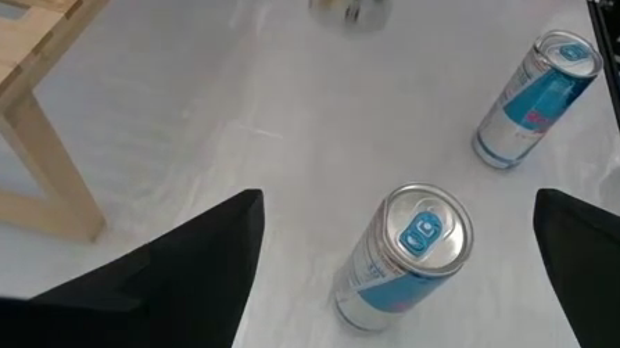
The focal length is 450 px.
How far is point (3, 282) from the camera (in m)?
0.294
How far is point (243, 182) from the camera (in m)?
0.372
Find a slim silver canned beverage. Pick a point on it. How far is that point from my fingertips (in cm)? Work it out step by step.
Where the fingertips would meet: at (395, 208), depth ~ 11.0 cm
Slim silver canned beverage: at (409, 254), depth ~ 22.2 cm
Forward = object depth - fingertip depth = 22.2 - 11.0 = 11.2 cm
Right of the fingertips ~ 1.8 cm
Down from the fingertips ~ 4.3 cm
Total distance = sqrt(forward**2 + right**2 + down**2) = sqrt(11.2**2 + 1.8**2 + 4.3**2) = 12.1 cm
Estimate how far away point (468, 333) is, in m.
0.336
